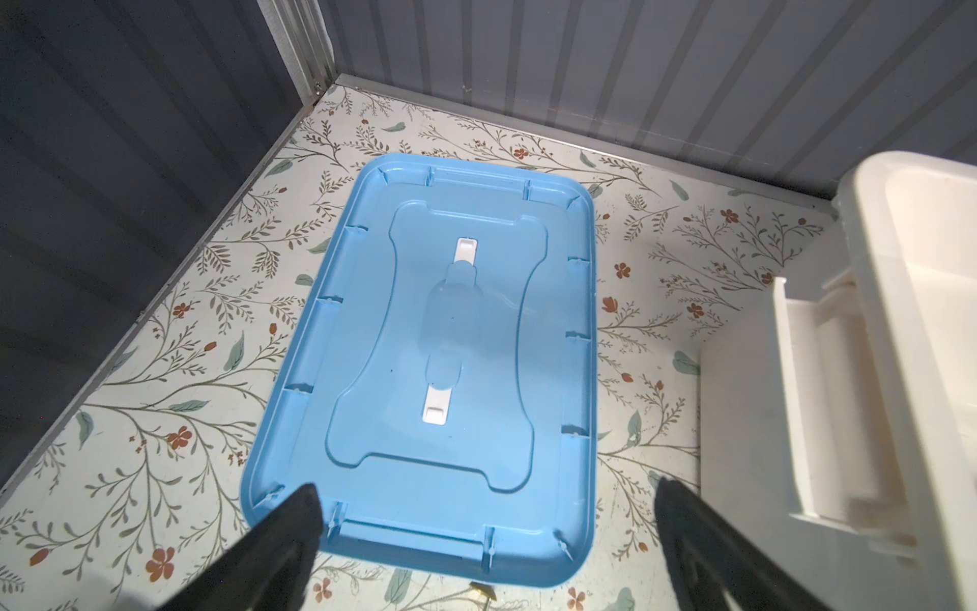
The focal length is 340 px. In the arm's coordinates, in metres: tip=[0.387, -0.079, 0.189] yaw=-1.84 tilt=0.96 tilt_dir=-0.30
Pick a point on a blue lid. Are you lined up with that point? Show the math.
Blue lid: pixel (432, 412)
Where the gripper would land if lowered straight down: (474, 502)
Offset right in the picture: about -0.033 m
Offset up in the picture: about 0.058 m
Picture right, in the arm's axes = (cos(yaw), sin(yaw)) = (cos(-1.84), sin(-1.84)) = (-0.266, -0.964)
Picture up, in the arm's axes = (-sin(yaw), cos(yaw)) = (0.964, -0.266)
Move = offset right * picture right + offset up * picture up = -0.033 * (-0.266, -0.964) + 0.058 * (0.964, -0.266) = (0.065, 0.016) m
New position = tip + move = (0.387, -0.079) + (0.065, 0.016) = (0.452, -0.063) m
Distance to move = sqrt(0.065^2 + 0.016^2) = 0.067 m
Lined up (within 0.02 m)? 0.067 >= 0.02, so no
